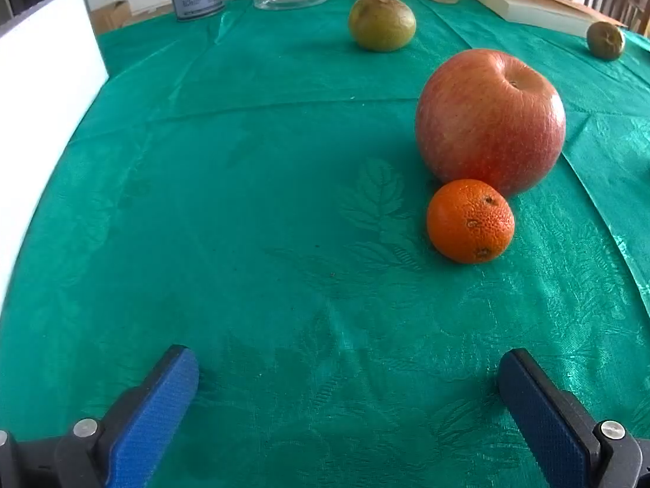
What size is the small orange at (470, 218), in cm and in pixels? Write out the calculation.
True size ≈ 3.1 cm
Edge pixels: (470, 179), (470, 264)
Size in the image = 264 - 179 = 85 px
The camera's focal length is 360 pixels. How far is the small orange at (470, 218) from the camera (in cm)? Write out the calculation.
Depth = focal length × true size / size in the image = 360 × 3.1 / 85 = 13.1 cm
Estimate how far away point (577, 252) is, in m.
0.140
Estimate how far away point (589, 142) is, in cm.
19.1
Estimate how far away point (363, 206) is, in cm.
15.4
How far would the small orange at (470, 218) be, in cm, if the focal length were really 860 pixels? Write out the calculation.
Depth = focal length × true size / size in the image = 860 × 3.1 / 85 = 31.4 cm
